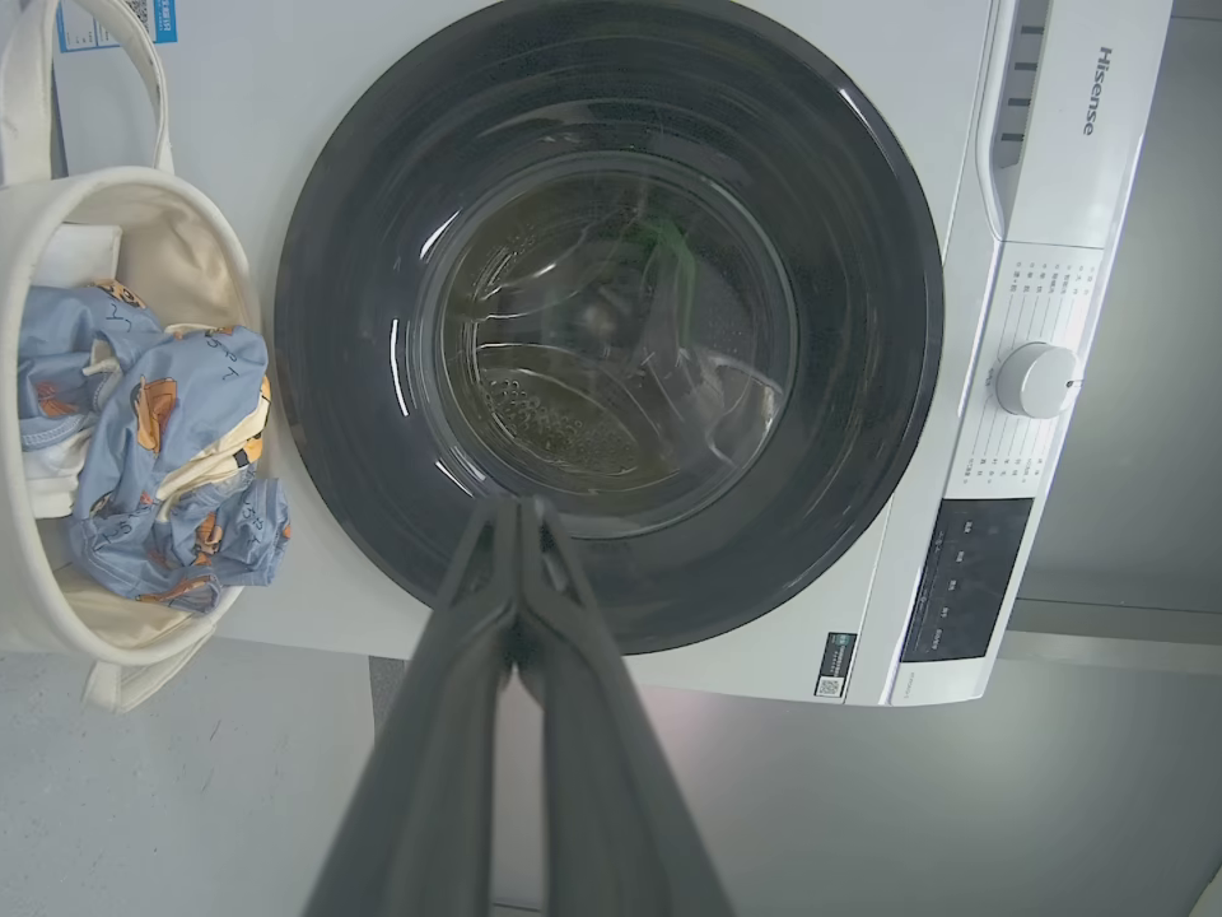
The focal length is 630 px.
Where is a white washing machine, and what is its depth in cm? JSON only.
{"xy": [1048, 113], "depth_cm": 42.5}
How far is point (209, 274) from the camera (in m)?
0.458
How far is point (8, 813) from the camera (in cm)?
54.5
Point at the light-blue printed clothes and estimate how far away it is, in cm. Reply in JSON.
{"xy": [144, 447], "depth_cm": 37.9}
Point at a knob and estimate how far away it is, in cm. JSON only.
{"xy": [1035, 378], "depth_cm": 46.7}
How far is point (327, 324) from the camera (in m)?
0.477
